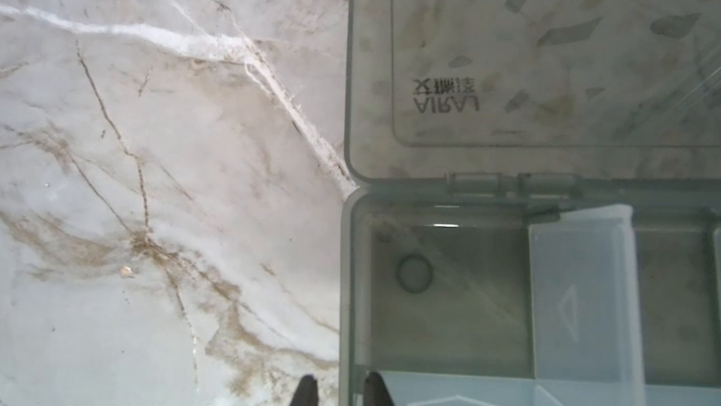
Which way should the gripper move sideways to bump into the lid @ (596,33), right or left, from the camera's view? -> right
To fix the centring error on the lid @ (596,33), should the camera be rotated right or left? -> right
